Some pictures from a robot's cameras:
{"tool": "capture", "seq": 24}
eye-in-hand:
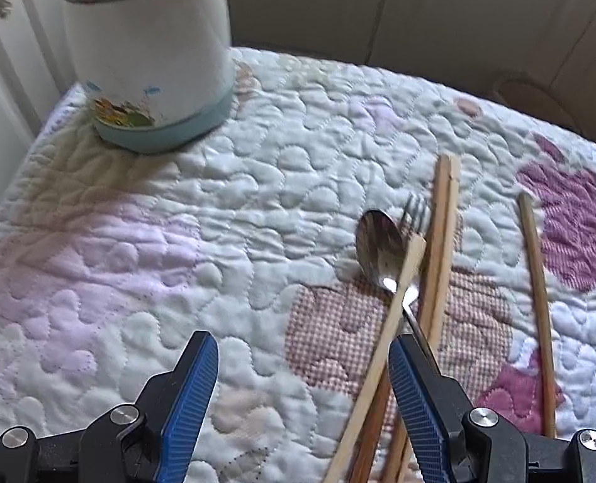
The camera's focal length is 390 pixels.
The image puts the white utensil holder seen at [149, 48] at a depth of 17.2 centimetres.
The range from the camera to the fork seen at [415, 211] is 22.9 centimetres.
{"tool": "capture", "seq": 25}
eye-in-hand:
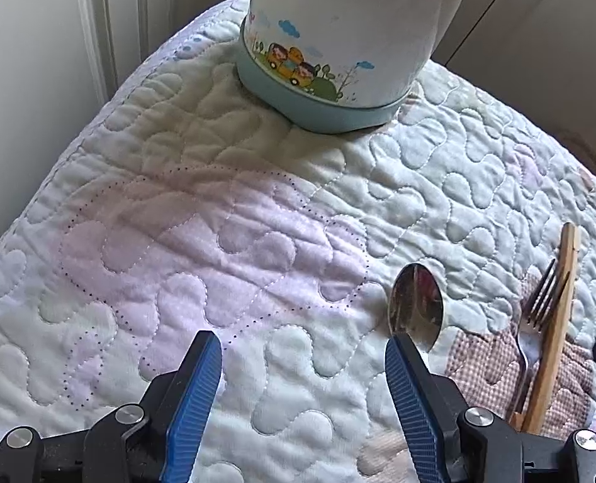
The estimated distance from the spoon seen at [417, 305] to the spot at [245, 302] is 7.7 centimetres.
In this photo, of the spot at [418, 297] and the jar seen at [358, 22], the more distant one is the spot at [418, 297].
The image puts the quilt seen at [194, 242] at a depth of 16.4 centimetres.
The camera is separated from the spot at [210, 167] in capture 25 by 18.0 centimetres.
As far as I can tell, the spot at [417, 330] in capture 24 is 19.1 centimetres from the camera.
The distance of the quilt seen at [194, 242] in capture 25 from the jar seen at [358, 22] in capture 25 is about 11.7 centimetres.
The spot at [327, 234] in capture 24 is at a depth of 21.6 centimetres.
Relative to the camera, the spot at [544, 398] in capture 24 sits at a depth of 18.0 centimetres.
